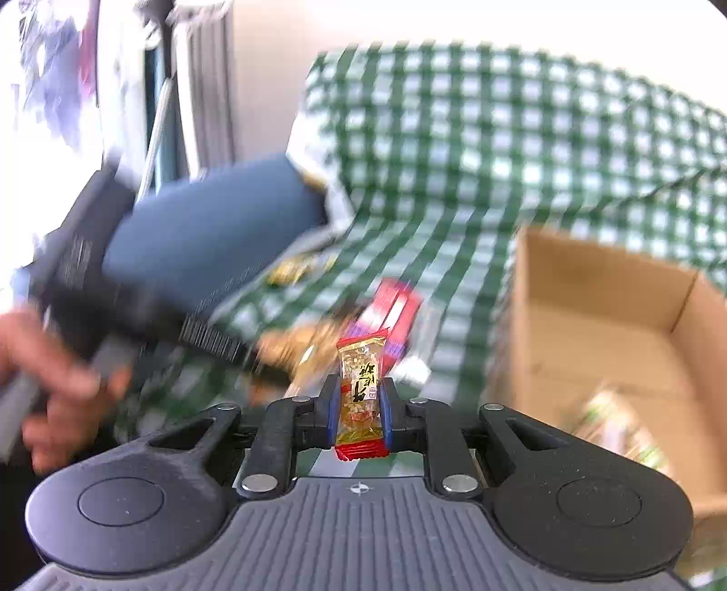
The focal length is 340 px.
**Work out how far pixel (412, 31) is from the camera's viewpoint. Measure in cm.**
The camera is 63.1 cm from pixel (412, 31).

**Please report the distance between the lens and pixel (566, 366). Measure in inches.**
Depth: 12.3 in.

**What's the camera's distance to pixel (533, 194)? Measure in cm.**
Pixel (533, 194) sits about 54.6 cm away.

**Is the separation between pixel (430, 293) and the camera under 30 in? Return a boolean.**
true

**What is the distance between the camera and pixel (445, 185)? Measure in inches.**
I'd say 23.8 in.

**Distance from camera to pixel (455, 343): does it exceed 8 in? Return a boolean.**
true

